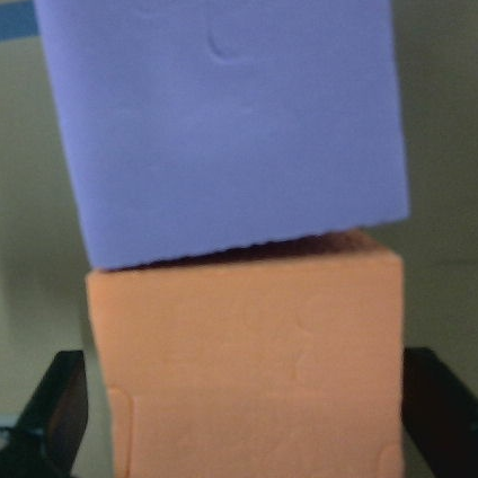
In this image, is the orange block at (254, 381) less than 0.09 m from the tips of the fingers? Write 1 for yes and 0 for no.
1
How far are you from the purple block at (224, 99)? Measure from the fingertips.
3.7 in.
